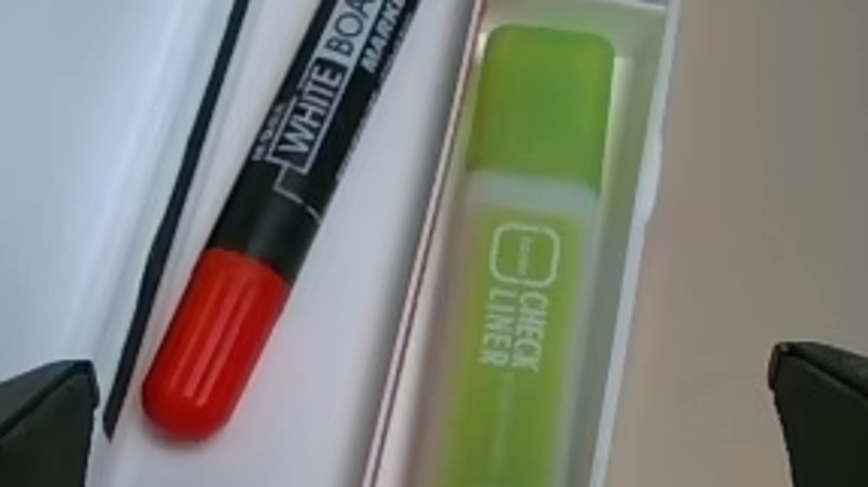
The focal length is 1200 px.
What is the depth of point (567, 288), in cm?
21.0
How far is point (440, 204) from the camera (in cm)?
22.4
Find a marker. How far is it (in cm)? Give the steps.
Location: (300, 164)
Edge pixels: (254, 139), (337, 177)
Apparent span = sqrt((337 - 254)^2 + (177 - 139)^2) = 91 px
Physical span ≈ 1.6 cm
Depth = focal length * physical span / apparent span = 1200 * 1.6 / 91 = 21.1 cm
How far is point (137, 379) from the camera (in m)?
0.210
